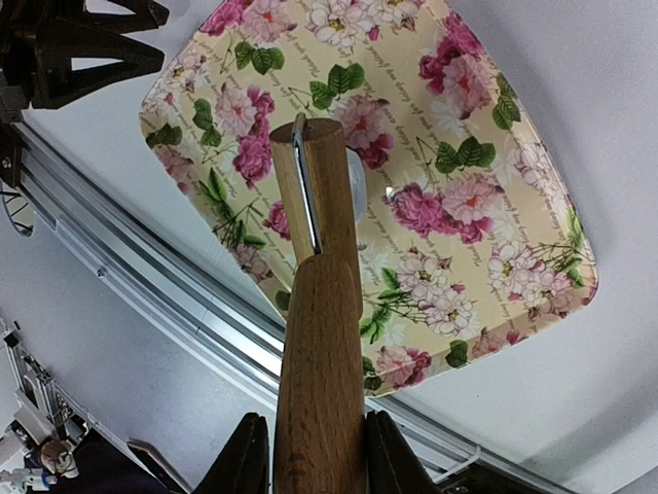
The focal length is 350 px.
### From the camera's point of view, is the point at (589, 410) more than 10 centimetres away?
Yes

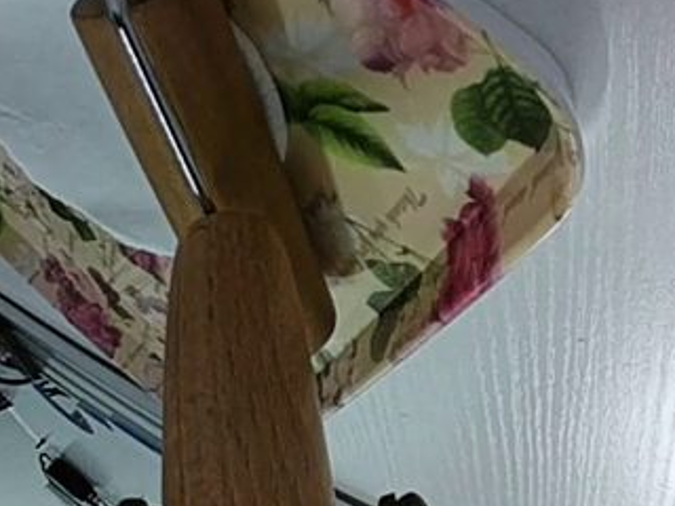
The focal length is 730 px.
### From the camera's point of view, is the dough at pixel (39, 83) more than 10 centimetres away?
Yes

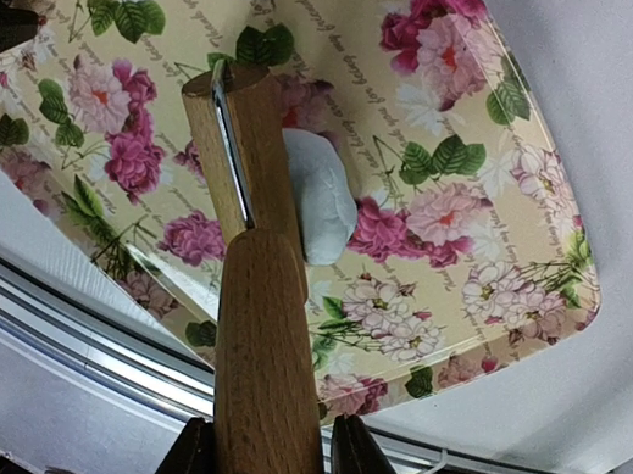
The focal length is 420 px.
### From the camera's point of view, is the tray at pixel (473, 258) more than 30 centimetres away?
No

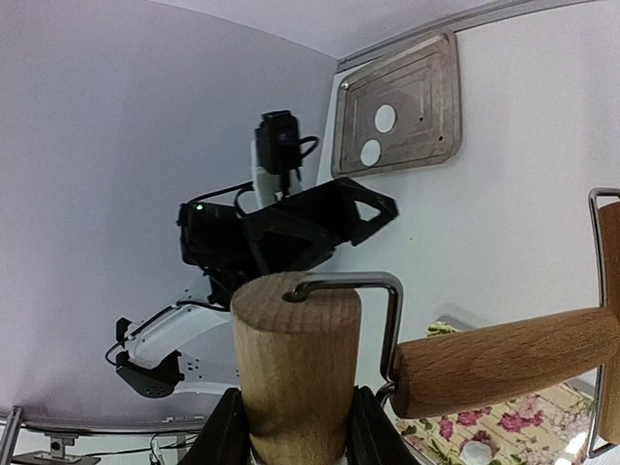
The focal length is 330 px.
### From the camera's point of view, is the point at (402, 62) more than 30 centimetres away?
Yes

